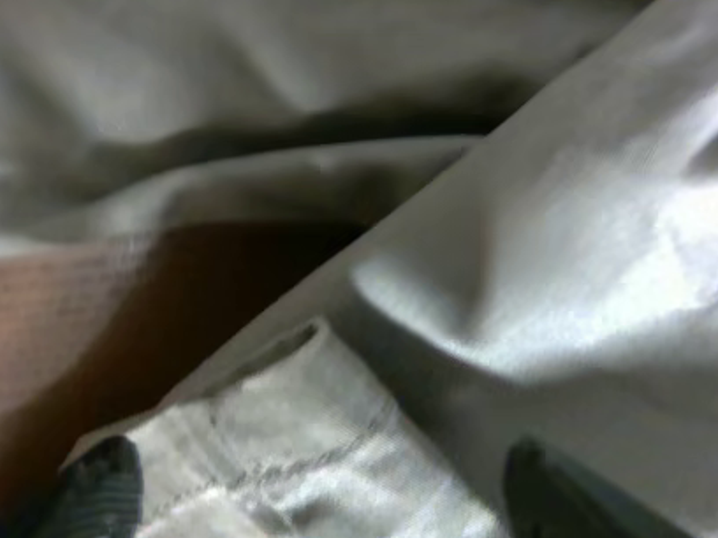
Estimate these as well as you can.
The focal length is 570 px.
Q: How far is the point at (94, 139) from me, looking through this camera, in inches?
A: 4.5
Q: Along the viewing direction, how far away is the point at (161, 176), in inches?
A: 4.8
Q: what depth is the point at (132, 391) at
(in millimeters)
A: 144
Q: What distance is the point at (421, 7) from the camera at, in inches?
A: 4.6
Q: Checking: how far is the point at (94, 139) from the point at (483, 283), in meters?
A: 0.084
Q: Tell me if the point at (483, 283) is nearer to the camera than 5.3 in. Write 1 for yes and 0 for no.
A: 1
